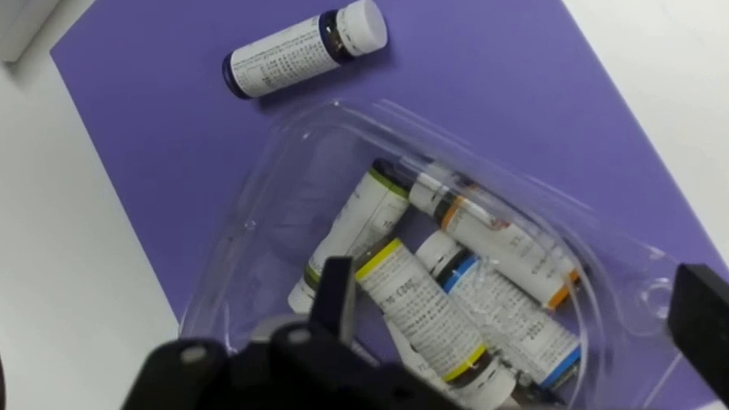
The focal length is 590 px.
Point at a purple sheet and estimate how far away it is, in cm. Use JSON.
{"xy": [486, 64], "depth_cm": 25.8}
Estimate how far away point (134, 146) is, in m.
0.346
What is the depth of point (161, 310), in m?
0.349
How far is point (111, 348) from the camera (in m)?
0.369
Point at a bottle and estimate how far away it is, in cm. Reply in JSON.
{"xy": [343, 34], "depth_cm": 26.2}
